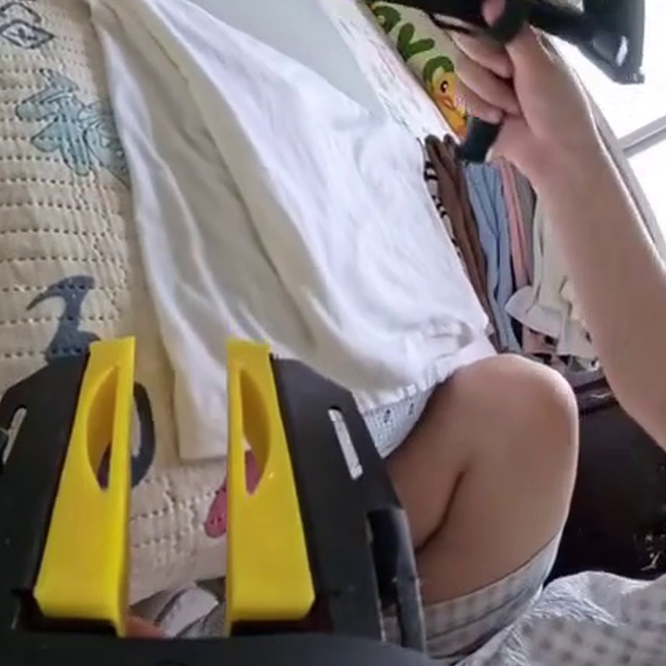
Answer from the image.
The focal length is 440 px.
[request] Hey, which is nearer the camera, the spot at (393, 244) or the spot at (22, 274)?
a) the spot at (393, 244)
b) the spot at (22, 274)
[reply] b) the spot at (22, 274)
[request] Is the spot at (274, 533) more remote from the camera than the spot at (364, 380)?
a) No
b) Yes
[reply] a) No
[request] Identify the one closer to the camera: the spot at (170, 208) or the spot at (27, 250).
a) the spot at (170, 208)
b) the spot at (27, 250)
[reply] b) the spot at (27, 250)
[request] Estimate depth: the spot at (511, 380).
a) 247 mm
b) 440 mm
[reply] b) 440 mm
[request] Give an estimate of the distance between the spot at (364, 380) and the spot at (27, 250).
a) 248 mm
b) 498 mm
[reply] a) 248 mm
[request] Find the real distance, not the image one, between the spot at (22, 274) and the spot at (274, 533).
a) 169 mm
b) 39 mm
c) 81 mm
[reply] a) 169 mm
